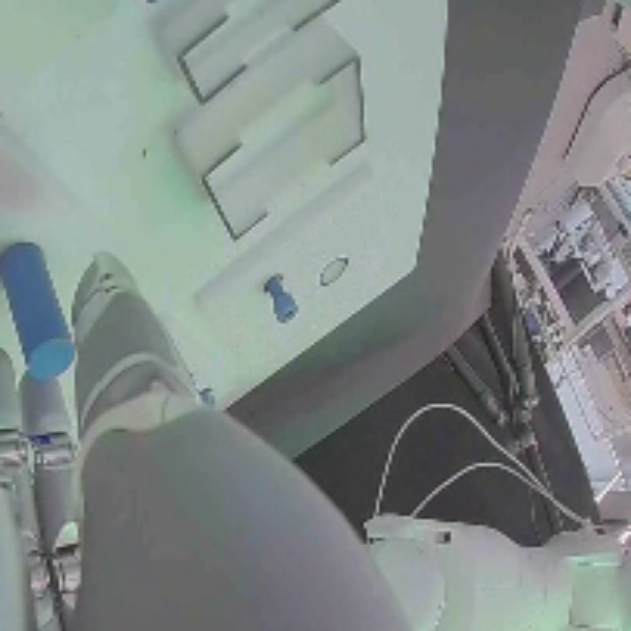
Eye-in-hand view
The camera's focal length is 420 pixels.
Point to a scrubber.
There isn't a scrubber in this view.

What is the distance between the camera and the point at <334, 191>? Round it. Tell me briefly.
Depth: 23cm.

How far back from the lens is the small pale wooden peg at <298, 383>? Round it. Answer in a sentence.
I can't spot any small pale wooden peg.

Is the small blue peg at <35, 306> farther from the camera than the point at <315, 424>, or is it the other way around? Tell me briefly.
Probably the point at <315, 424>.

